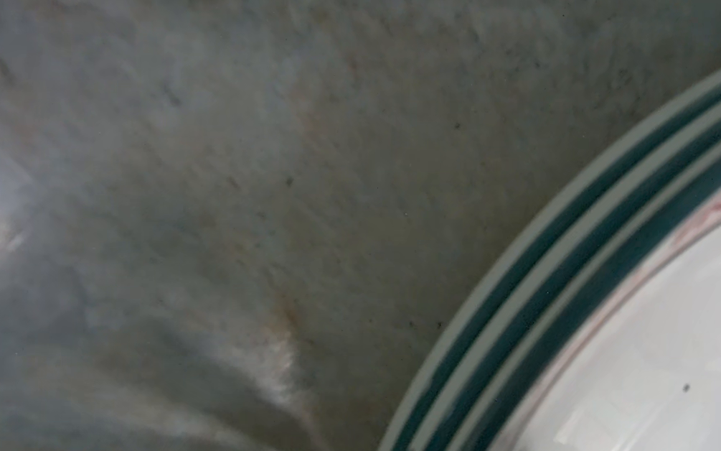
How far away does the spot at pixel (310, 394) sit from the point where this was shot in cm? Leave out the unit. 9.5
How much more depth does the spot at pixel (354, 377) have than the spot at pixel (590, 287) in cm? Leave out the unit. 3.7
the depth at the spot at pixel (343, 102) in cm? Leave out the unit. 7.8
Checking: how far is the spot at pixel (157, 70) from the spot at pixel (343, 102) in cm? Leave out the unit. 2.5
